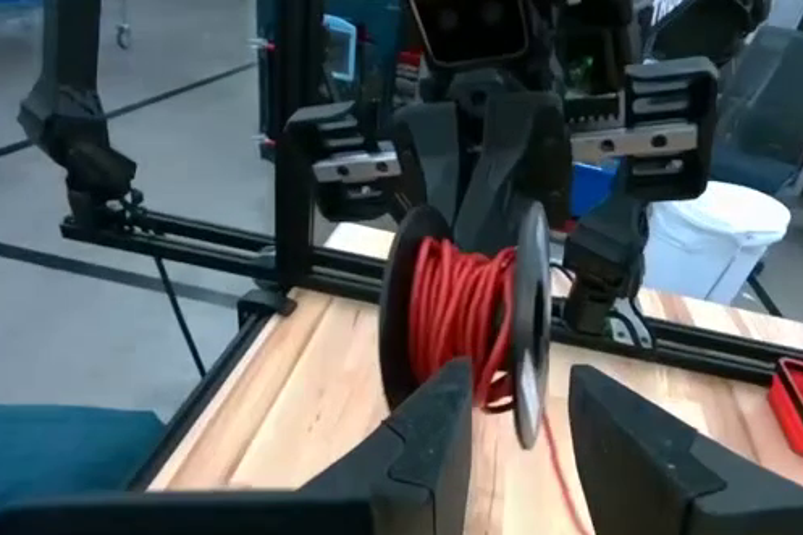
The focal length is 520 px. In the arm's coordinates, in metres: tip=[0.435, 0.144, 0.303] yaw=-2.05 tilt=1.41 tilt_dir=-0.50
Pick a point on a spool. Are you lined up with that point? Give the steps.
Spool: at (424, 225)
Going straight down, the gripper lands: below the picture
Offset right in the picture ≈ -0.027 m
Offset up in the picture ≈ 0.055 m
Picture right, in the arm's axes = (cos(yaw), sin(yaw)) = (cos(-2.05), sin(-2.05)) = (-0.461, -0.887)
Picture up, in the arm's axes = (-sin(yaw), cos(yaw)) = (0.887, -0.461)
Move = offset right × picture right + offset up × picture up = -0.027 × (-0.461, -0.887) + 0.055 × (0.887, -0.461) = (0.061, -0.001) m
New position = tip + move = (0.435, 0.144) + (0.061, -0.001) = (0.496, 0.143) m
Distance to move = √(0.061² + (-0.001)²) = 0.061 m
Lined up (within 0.02 m)? 0.061 ≥ 0.02, so no
